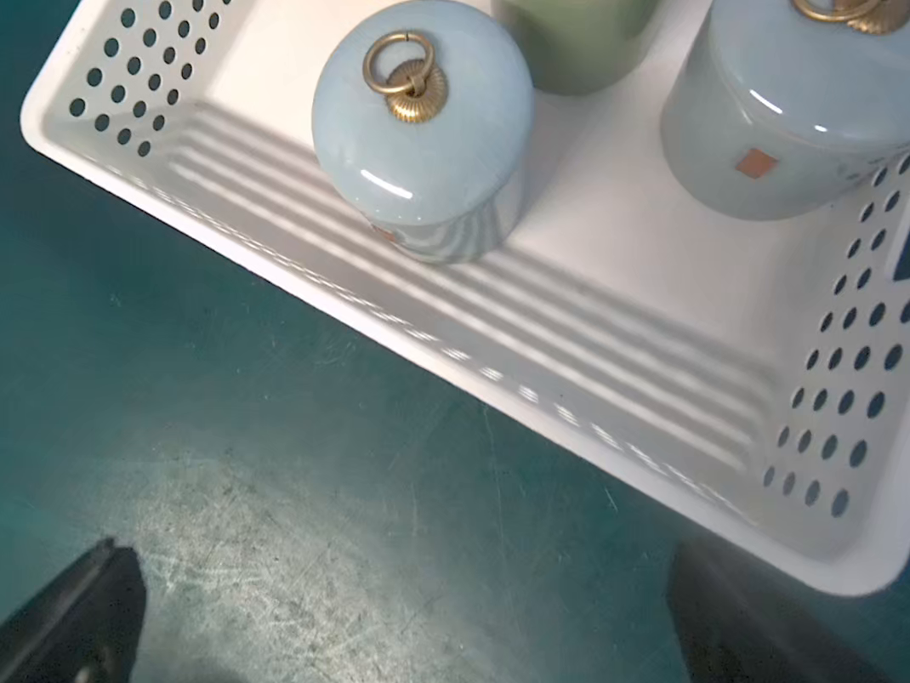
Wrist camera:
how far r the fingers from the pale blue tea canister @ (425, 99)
14.4 cm

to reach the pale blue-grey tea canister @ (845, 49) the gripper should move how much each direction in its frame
Right: 13.5 cm, then up: 6.3 cm, then forward: 12.6 cm

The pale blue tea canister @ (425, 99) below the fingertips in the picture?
No

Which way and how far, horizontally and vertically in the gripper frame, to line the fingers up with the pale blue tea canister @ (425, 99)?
Right: 0.5 cm, then up: 4.7 cm

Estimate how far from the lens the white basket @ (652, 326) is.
25.7 cm

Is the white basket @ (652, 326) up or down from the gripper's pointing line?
Down

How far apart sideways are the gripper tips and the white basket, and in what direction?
Right: 11.0 cm

